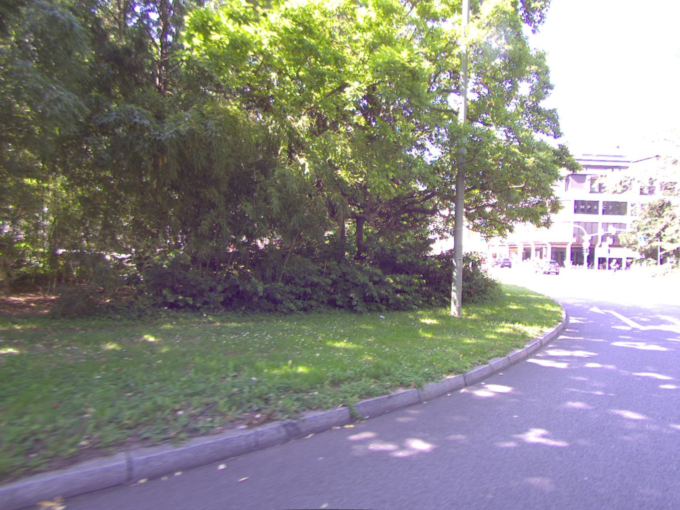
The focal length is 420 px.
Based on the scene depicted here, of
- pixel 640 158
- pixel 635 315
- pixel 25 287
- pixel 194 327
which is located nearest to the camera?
pixel 194 327

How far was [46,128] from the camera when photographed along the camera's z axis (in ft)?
22.5

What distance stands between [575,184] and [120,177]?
240ft

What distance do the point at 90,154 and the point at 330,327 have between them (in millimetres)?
5241

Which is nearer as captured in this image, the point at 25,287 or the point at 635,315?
the point at 25,287

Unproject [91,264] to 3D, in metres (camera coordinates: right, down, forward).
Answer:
(-4.29, 0.16, 7.12)

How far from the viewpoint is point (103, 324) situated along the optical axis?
6464 mm

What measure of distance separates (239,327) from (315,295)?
2.72 metres

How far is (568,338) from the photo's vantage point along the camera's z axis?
8.22m

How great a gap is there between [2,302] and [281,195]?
5.59 m

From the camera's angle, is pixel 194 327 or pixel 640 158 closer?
pixel 194 327

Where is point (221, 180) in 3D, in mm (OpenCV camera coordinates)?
(-2433, -1463, 8502)

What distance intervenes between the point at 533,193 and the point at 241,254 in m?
8.74

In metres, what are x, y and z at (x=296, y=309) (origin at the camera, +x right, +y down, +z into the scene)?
(-0.93, 1.11, 8.92)

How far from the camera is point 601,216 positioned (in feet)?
223

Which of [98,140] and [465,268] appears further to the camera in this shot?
[465,268]

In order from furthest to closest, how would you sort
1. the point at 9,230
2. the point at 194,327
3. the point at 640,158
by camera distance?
the point at 640,158 > the point at 9,230 > the point at 194,327

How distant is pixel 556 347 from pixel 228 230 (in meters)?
6.42

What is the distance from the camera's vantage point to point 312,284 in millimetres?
10042

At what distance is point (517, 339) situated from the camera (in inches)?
278

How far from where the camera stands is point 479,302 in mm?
11456

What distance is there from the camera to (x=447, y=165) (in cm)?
922

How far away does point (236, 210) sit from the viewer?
8981 millimetres
